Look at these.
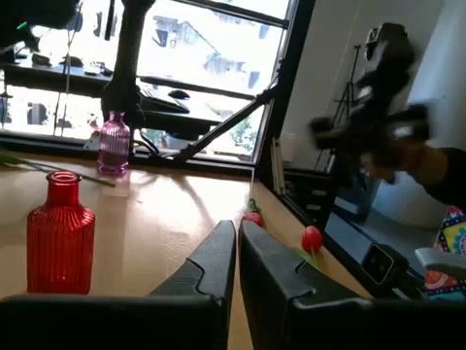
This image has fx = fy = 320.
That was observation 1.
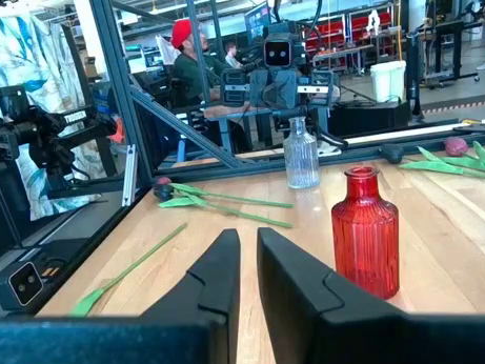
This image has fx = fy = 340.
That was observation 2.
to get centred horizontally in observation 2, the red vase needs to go left.
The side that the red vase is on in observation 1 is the left.
